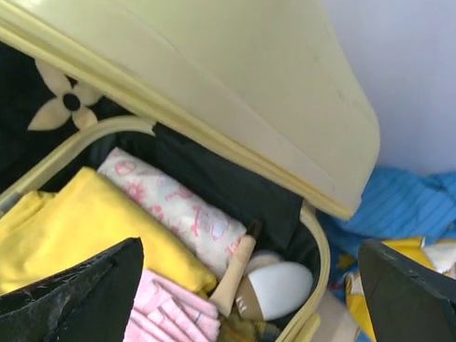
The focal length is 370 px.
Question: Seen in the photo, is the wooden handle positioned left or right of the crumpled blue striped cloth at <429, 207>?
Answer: Left

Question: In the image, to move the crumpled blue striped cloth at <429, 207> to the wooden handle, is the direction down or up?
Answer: Down

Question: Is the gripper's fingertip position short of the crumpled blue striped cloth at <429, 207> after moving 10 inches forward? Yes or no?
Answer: No

